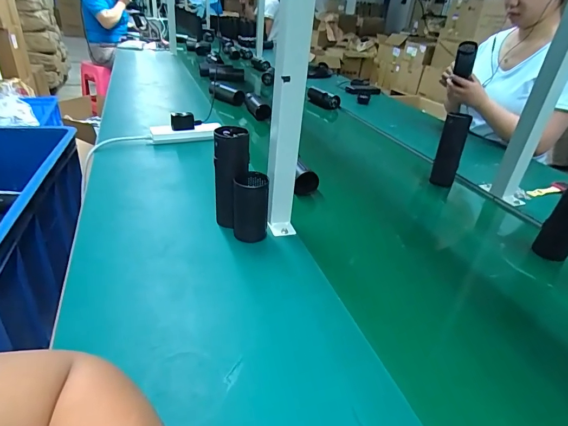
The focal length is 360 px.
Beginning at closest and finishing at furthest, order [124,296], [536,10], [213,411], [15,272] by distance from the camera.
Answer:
[213,411]
[124,296]
[15,272]
[536,10]

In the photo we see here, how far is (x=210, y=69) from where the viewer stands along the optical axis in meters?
1.622

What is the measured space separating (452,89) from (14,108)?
1.796 metres

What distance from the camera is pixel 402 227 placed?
129.4 cm

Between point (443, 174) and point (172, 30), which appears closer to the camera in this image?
point (443, 174)

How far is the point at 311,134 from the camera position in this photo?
4.785ft

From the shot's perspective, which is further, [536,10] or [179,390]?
[536,10]

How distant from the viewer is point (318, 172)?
4.919 feet

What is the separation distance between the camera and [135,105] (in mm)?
1186

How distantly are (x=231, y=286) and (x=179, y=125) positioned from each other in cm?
58.8

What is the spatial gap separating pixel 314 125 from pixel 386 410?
1.205 m

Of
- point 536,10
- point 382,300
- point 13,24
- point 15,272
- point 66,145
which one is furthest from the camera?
point 13,24

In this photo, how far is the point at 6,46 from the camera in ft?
6.548

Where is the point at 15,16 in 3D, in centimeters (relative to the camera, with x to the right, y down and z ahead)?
(-159.2, -116.4, 214.9)

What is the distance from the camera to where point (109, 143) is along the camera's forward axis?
0.871m

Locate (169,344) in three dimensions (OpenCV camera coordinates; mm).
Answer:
(-128, 148, 408)

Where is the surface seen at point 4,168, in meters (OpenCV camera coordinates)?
(-0.707, -0.112, 0.917)

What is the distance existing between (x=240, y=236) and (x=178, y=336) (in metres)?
0.203

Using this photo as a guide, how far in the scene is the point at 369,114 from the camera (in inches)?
56.45

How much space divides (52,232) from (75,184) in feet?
0.680

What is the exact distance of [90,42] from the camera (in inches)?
96.06

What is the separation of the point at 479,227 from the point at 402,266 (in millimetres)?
426

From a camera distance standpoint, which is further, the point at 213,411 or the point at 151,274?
the point at 151,274
